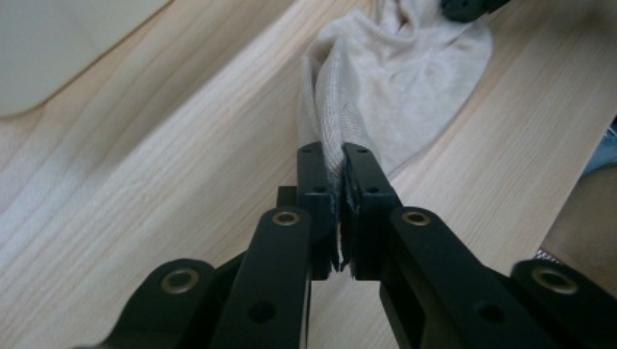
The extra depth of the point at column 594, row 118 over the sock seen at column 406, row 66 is 35 mm.
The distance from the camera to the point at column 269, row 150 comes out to 162 mm.
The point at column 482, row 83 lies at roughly 199 mm from the camera.
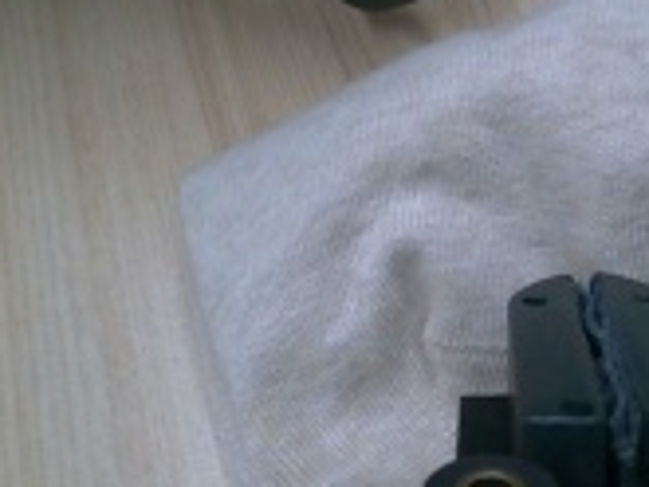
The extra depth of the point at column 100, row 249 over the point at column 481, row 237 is 62 mm.
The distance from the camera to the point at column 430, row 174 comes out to 105 mm.
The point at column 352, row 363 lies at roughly 100 mm from the camera.
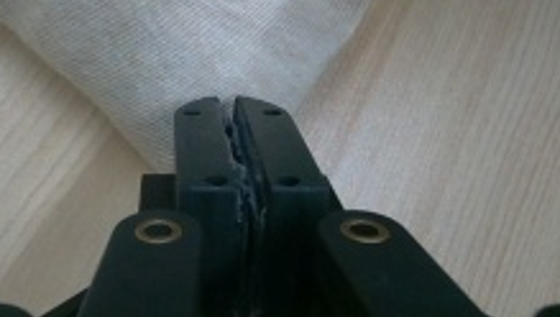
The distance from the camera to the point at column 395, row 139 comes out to 141 mm.
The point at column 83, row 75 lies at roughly 109 mm from the camera.
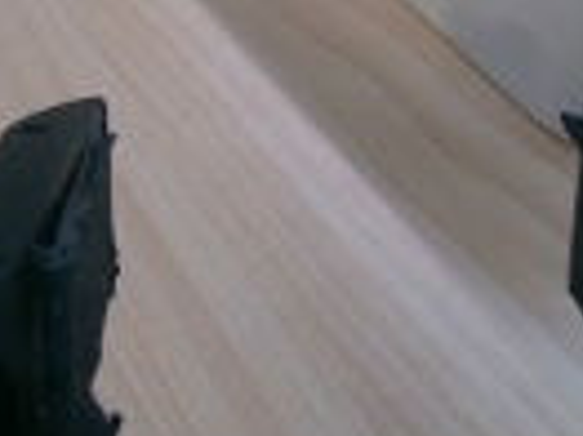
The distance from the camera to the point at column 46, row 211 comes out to 77 mm.
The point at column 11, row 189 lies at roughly 81 mm from the camera.
